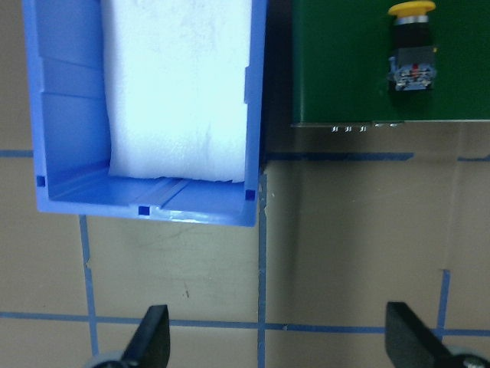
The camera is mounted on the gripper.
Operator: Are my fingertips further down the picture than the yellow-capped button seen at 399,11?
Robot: Yes.
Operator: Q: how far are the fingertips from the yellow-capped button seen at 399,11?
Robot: The gap is 31 cm.
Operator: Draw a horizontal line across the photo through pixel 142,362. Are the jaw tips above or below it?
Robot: The jaw tips appear above pixel 142,362 in the photo.
